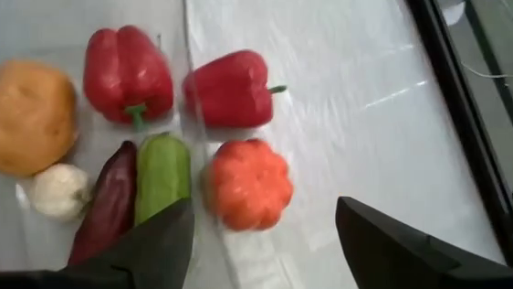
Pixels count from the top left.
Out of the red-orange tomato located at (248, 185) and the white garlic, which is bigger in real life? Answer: the red-orange tomato
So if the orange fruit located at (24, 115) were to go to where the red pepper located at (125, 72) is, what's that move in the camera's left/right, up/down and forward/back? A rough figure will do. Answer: 67 mm right, 34 mm up and 15 mm forward
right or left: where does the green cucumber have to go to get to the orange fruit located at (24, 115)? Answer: left
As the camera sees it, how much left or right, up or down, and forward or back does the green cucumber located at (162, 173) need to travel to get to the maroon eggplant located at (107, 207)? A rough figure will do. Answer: 42 mm left, 26 mm down and 6 mm back
